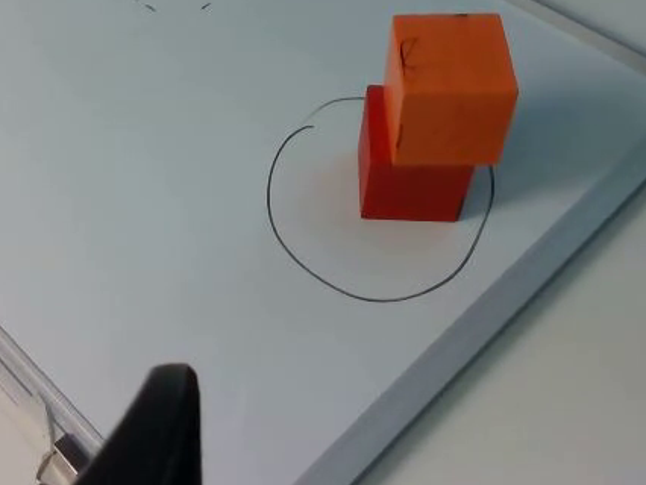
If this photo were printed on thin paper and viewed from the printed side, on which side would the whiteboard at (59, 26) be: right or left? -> left
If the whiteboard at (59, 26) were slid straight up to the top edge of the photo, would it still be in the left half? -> yes
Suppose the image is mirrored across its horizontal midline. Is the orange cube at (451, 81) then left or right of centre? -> right
